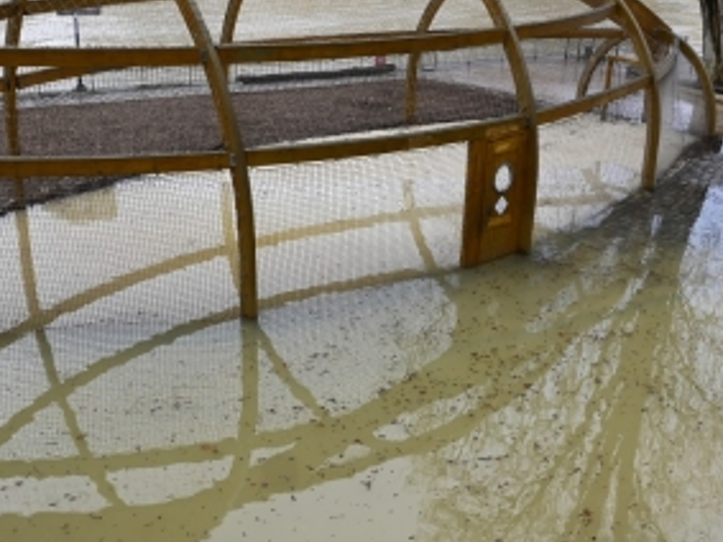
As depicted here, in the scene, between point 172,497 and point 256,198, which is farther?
point 256,198

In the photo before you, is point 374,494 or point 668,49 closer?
point 374,494

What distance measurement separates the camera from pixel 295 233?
45.1 feet

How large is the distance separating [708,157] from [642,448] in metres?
10.5

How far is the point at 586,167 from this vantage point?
1719cm

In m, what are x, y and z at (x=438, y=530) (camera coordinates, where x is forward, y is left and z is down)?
(7.60, -0.58, 1.95)

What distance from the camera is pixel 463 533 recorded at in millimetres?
7565

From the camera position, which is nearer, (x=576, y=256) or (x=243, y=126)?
(x=576, y=256)

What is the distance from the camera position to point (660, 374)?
10.1 metres

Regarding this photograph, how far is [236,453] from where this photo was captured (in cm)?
868

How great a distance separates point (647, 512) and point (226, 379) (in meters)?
4.18

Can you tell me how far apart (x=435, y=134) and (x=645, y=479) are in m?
4.94

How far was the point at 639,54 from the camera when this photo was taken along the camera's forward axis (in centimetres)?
1491

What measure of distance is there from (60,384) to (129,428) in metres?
1.15

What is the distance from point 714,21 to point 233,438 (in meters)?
18.7

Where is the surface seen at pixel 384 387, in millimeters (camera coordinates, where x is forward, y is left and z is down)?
(9803, -224, 1121)

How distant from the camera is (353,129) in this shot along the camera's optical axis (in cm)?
1851

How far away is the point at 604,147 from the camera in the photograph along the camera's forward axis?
728 inches

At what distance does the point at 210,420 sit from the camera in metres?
9.18

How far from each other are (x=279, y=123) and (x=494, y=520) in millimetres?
12075

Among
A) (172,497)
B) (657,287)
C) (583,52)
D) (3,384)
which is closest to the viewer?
(172,497)

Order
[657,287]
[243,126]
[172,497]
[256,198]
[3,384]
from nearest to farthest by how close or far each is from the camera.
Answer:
[172,497], [3,384], [657,287], [256,198], [243,126]

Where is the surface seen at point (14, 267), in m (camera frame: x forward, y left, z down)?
(12.36, 4.12, -0.03)
